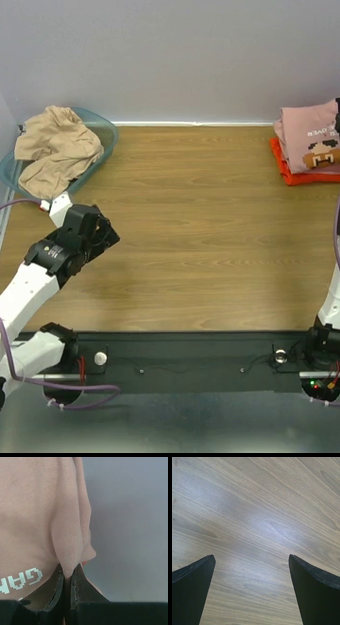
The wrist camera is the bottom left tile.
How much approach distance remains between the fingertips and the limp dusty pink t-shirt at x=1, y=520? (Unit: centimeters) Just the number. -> 3.4
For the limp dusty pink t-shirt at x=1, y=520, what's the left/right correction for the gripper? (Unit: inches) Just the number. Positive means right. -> -2.3
